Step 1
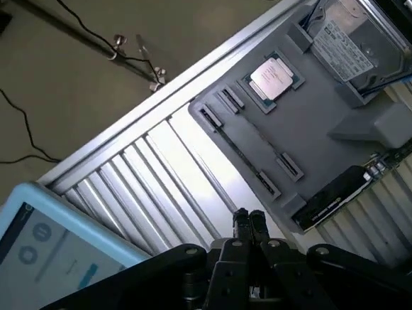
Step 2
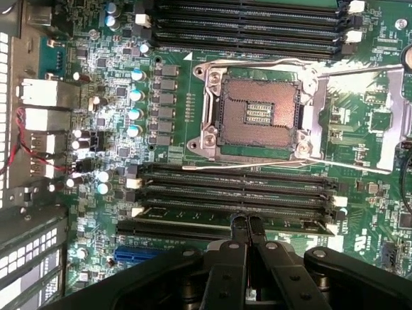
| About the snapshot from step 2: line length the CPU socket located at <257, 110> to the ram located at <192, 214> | 9 cm |
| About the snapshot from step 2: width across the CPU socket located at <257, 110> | 6 cm |
